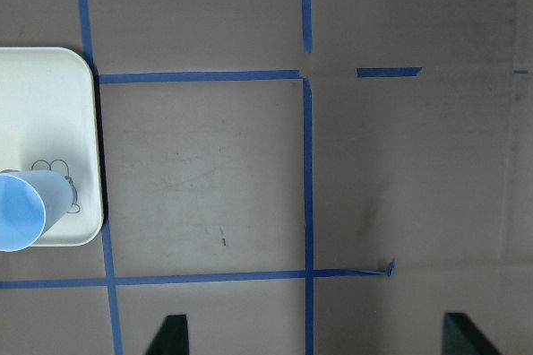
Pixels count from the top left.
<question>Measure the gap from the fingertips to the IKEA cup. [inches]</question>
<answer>about 16.4 in</answer>
